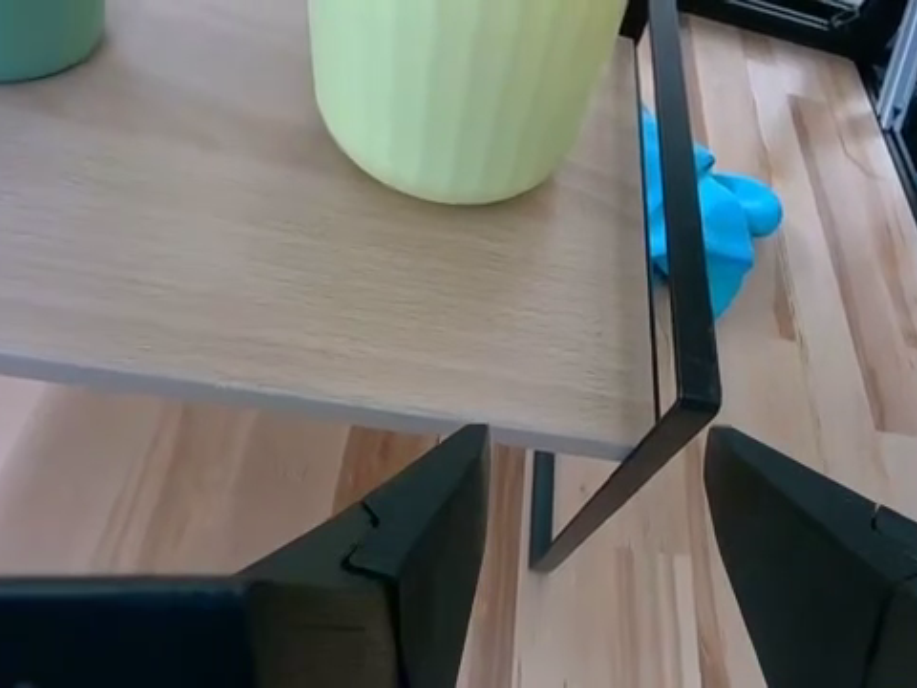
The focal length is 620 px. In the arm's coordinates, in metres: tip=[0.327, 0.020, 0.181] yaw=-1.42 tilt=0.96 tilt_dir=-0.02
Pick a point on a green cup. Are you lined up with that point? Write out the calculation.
Green cup: pixel (6, 39)
Spot straight below the gripper: (473, 639)
Gap right in the image ~ -0.161 m
Gap up in the image ~ 0.124 m
Image right, in the arm's axes = (cos(yaw), sin(yaw)) = (cos(-1.42), sin(-1.42)) = (0.150, -0.989)
Image up, in the arm's axes = (-sin(yaw), cos(yaw)) = (0.989, 0.150)
Move = gap right * image right + gap up * image up = -0.161 * (0.150, -0.989) + 0.124 * (0.989, 0.150) = (0.098, 0.178) m
Goal = tip + move = (0.327, 0.020) + (0.098, 0.178) = (0.425, 0.198) m
Distance to move = sqrt(0.098**2 + 0.178**2) = 0.203 m
Lined up (within 0.02 m)? 0.203 >= 0.02, so no
